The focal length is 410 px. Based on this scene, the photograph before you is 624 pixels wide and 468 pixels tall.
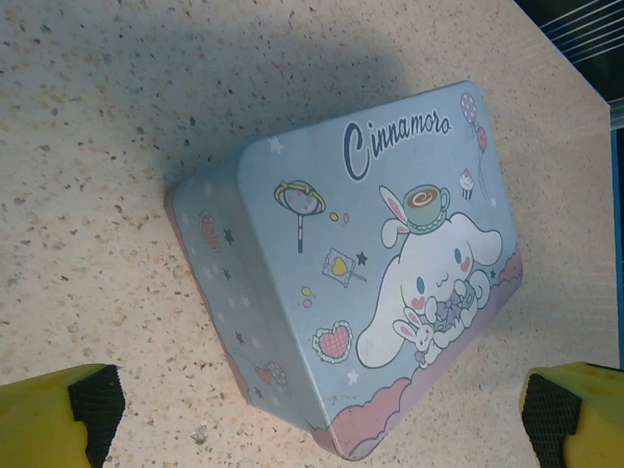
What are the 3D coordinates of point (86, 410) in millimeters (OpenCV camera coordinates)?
(-46, 36, 81)

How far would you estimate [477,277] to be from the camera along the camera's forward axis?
217mm

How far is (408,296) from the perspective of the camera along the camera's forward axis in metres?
0.18

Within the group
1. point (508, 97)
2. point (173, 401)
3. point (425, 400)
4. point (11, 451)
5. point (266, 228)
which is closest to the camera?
point (11, 451)

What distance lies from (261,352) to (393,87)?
0.23m

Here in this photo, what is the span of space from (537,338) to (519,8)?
14.61 inches

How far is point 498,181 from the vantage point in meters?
0.24

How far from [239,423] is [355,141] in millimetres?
151

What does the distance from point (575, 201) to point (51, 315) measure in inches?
22.95

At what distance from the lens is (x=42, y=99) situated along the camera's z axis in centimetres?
16.4

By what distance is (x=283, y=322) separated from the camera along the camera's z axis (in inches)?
5.65

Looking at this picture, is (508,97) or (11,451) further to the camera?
(508,97)

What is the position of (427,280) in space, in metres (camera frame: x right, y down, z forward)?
(0.054, 0.022, 0.190)

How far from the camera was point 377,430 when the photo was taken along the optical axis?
16.2 centimetres

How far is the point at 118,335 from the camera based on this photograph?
6.86 inches

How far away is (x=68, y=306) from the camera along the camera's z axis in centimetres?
16.4

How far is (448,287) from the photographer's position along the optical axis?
0.20 meters

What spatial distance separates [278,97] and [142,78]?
0.08 m

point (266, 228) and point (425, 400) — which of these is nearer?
point (266, 228)

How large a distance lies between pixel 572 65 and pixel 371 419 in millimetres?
610

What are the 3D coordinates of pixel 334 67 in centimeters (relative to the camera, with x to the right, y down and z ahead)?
(1.5, -11.1, 27.0)

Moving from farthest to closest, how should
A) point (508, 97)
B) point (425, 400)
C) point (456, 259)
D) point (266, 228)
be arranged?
point (508, 97) → point (425, 400) → point (456, 259) → point (266, 228)

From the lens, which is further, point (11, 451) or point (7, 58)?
point (7, 58)
